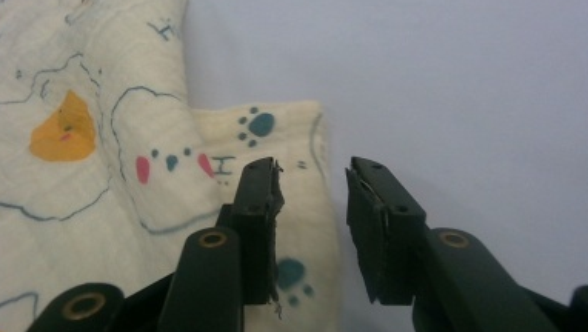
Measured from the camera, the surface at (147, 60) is 14.0 cm away.
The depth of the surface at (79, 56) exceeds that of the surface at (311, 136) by 3.8 cm.
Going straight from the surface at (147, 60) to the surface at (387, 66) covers 10.7 cm.
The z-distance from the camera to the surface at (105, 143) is 13.6 cm.
